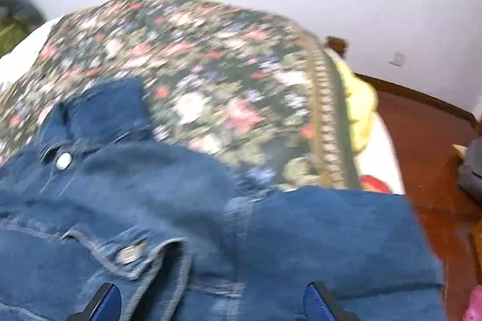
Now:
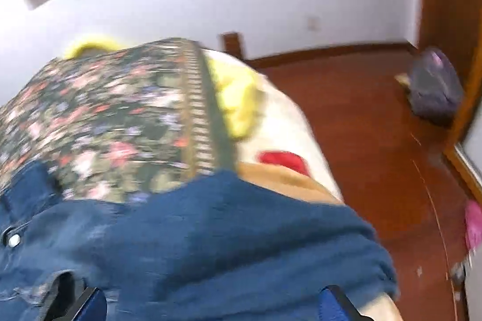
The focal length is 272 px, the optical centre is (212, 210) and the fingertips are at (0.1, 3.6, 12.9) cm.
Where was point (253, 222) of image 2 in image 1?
[410, 257]
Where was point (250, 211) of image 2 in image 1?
[410, 246]
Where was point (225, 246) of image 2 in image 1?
[388, 273]
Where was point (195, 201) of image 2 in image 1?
[373, 215]
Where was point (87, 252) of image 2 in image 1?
[196, 220]
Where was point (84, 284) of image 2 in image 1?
[191, 262]
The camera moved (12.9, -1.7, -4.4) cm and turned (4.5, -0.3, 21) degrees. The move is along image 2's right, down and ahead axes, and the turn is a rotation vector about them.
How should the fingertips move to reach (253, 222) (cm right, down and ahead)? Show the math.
Same point in image 1: (410, 257)
Lens distortion: too large to triangulate
Depth ≈ 21.6 cm
Right of the camera = (x - centre x) · depth / focal length = (253 - 212) · 21.6 / 272 = 3.3 cm
Down from the camera = (y - centre y) · depth / focal length = (222 - 210) · 21.6 / 272 = 1.0 cm
From the fingertips = (right, down, depth) - fingertips = (3.3, 1.0, 21.6) - (0.1, 3.6, 12.9) = (3.2, -2.6, 8.7) cm
Would the fingertips close on that exact spot? no
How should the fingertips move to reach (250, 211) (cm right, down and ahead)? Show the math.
Same point in image 1: (410, 246)
Lens distortion: too large to triangulate
Depth ≈ 21.6 cm
Right of the camera = (x - centre x) · depth / focal length = (250 - 212) · 21.6 / 272 = 3.0 cm
Down from the camera = (y - centre y) · depth / focal length = (211 - 210) · 21.6 / 272 = 0.1 cm
From the fingertips = (right, down, depth) - fingertips = (3.0, 0.1, 21.6) - (0.1, 3.6, 12.9) = (2.9, -3.5, 8.7) cm
Would the fingertips close on that exact spot? no
